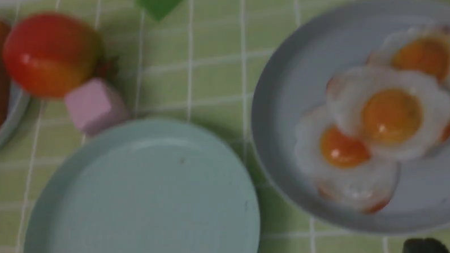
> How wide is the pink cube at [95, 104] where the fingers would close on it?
4.1 cm
